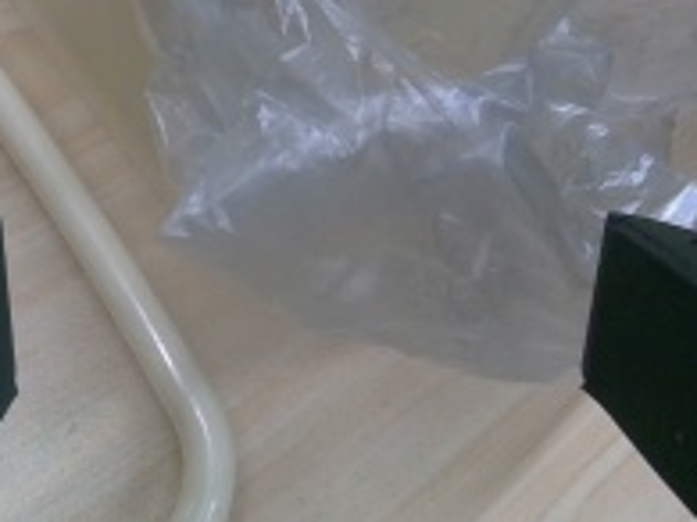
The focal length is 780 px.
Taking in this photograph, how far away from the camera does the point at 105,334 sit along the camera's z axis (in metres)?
0.172

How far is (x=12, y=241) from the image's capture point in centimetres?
17.2

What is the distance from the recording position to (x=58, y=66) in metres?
0.196

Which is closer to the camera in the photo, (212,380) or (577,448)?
(212,380)

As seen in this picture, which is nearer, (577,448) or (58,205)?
(58,205)

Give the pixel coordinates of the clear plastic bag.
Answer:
(398, 141)

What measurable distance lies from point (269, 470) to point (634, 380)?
99 mm

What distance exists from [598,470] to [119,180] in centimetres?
13.9

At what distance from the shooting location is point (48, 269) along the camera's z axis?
6.80 inches

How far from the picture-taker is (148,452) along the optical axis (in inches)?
6.51

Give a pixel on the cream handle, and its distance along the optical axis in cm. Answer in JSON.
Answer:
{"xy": [58, 212], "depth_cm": 17.6}

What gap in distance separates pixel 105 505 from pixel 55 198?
7.1 centimetres

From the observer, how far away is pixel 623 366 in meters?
0.096

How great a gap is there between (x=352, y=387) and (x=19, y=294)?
0.081m

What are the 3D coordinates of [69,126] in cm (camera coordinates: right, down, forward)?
(-7.2, -3.4, 19.0)

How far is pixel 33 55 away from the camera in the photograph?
19.4cm

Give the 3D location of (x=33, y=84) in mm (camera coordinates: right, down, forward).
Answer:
(-82, -46, 191)

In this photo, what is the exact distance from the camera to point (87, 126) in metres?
0.192
